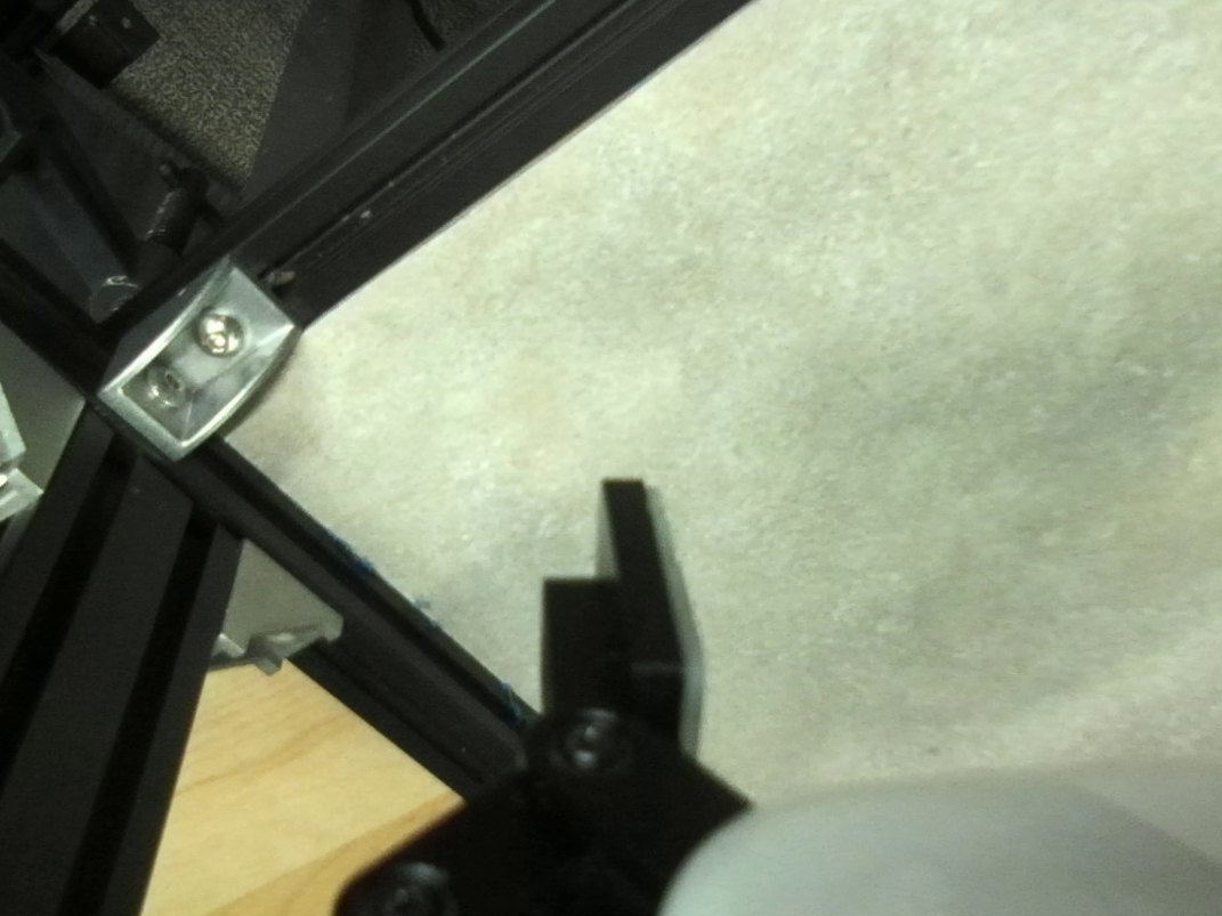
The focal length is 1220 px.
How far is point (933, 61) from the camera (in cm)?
20.0
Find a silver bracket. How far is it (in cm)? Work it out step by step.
Location: (200, 357)
Endpoints: (130, 425), (264, 292)
Size in the image = √((264 − 130)² + (425 − 292)²) = 189 px
Real size ≈ 3.4 cm
Distance from the camera = focal length × real size ÷ size in the image = 1220 × 3.4 ÷ 189 = 21.9 cm
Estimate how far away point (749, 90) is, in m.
0.203
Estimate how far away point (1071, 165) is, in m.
0.212
